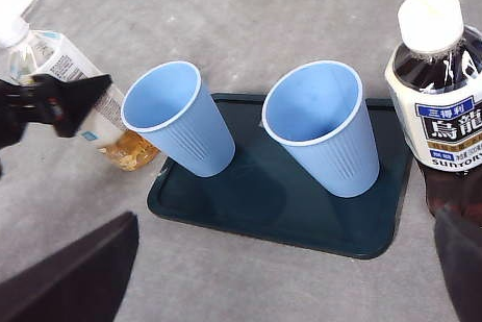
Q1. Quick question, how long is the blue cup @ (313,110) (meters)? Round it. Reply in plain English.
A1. The real-world length of the blue cup @ (313,110) comes to approximately 0.11 m.

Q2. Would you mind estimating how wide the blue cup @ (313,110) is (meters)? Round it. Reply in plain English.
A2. The physical width of the blue cup @ (313,110) comes out to 0.07 m.

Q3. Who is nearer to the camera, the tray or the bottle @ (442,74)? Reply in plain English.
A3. Between the tray and the bottle @ (442,74), the lens is nearest to the bottle.

